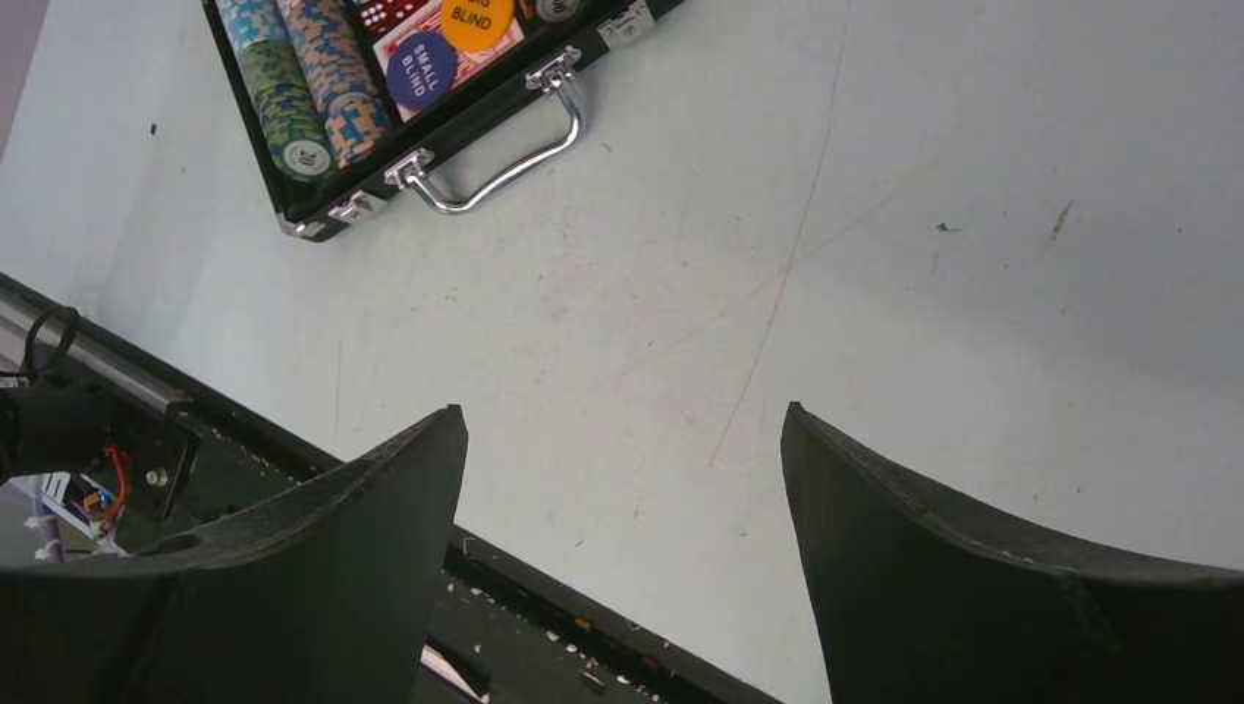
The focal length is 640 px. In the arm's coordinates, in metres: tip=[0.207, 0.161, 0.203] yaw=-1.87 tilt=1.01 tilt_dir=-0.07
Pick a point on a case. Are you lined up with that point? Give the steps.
Case: at (528, 74)
Where the gripper would land if lowered vertically: (750, 412)
Error right in the image ≈ -0.111 m
Error up in the image ≈ 0.184 m
Image right, in the arm's axes = (cos(yaw), sin(yaw)) = (cos(-1.87), sin(-1.87)) = (-0.295, -0.956)
Image up, in the arm's axes = (-sin(yaw), cos(yaw)) = (0.956, -0.295)
Move = error right · image right + error up · image up = -0.111 · (-0.295, -0.956) + 0.184 · (0.956, -0.295) = (0.209, 0.052) m
Target = tip + move = (0.207, 0.161) + (0.209, 0.052) = (0.416, 0.213) m
Length of the move = √(0.209² + 0.052²) = 0.215 m
Lined up (within 0.02 m)? 0.215 ≥ 0.02, so no
